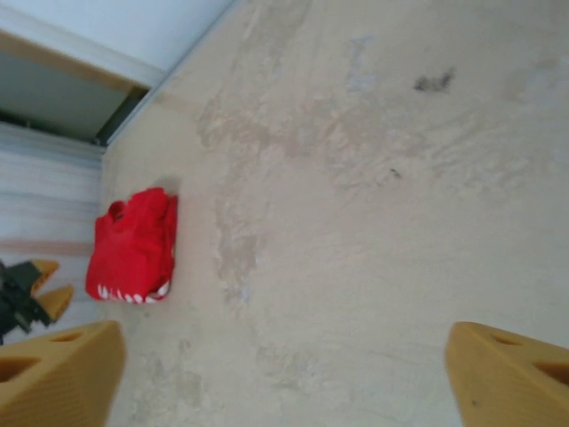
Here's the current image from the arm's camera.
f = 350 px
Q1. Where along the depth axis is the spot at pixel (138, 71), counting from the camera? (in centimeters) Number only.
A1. 75.5

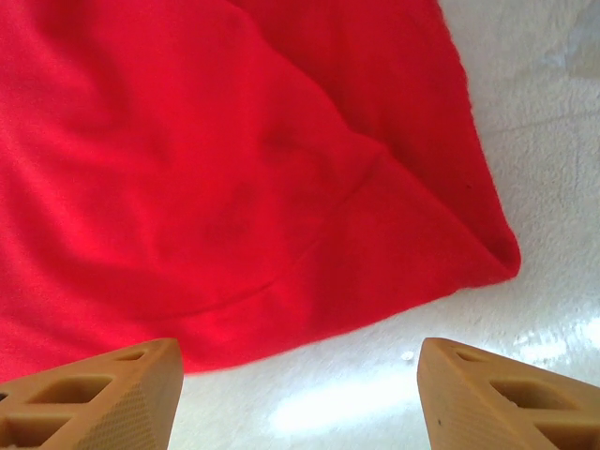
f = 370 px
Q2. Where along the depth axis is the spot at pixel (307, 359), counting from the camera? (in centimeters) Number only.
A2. 12.8

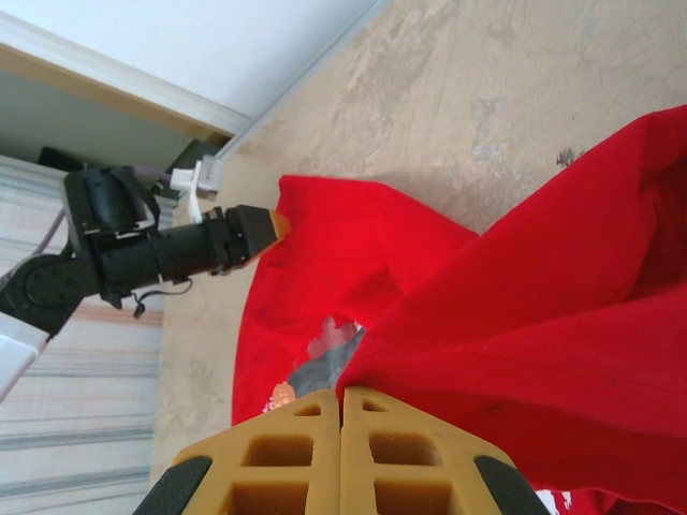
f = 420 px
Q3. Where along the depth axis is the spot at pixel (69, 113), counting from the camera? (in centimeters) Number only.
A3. 293.0

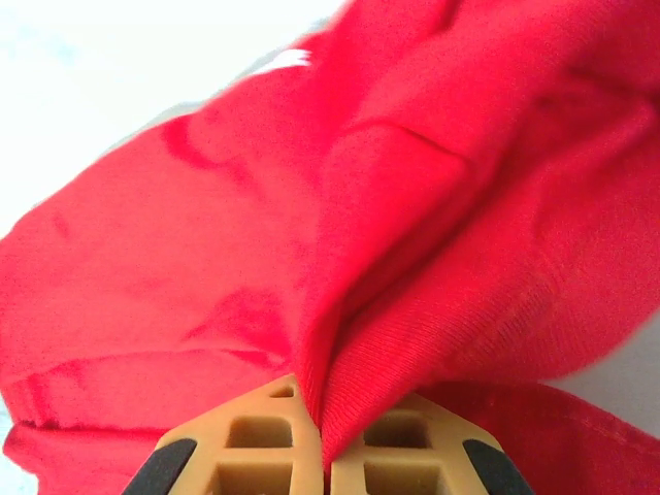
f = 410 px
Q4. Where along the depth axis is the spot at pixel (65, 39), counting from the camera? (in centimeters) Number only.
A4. 24.9

